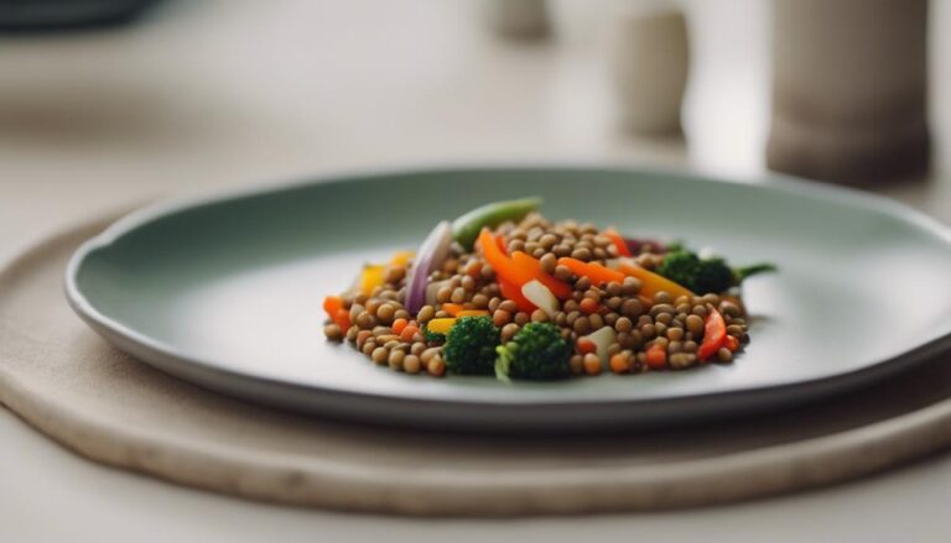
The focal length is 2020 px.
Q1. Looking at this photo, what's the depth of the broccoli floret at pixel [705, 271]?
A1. 24.9 inches.

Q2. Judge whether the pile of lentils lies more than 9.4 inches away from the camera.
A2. Yes.

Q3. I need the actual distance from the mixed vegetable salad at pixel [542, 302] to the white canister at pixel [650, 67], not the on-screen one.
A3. 12.3 inches.

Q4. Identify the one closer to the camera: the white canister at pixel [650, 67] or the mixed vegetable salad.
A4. The mixed vegetable salad.

